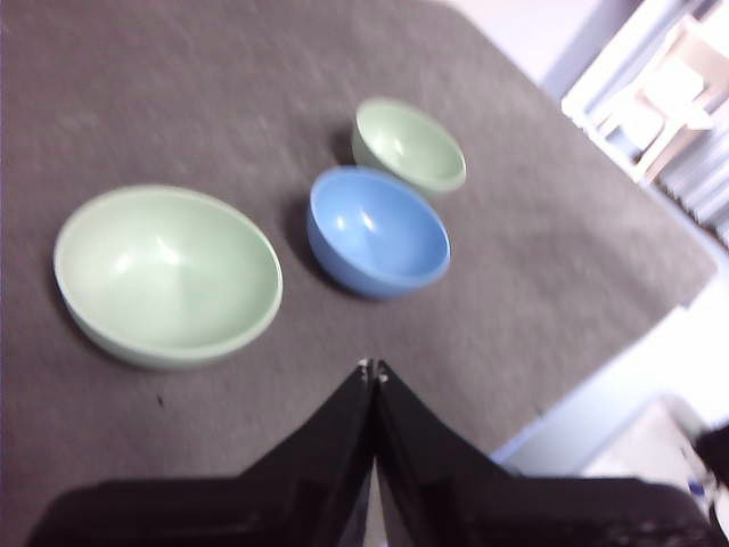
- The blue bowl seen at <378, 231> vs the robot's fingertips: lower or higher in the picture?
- In the picture, the blue bowl seen at <378, 231> appears higher than the robot's fingertips.
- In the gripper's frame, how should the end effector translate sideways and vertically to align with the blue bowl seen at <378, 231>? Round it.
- You'd move 1 cm right and 7 cm down.
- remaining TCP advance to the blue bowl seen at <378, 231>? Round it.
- Around 39 cm forward.
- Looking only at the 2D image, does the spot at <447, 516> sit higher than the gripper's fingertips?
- No.
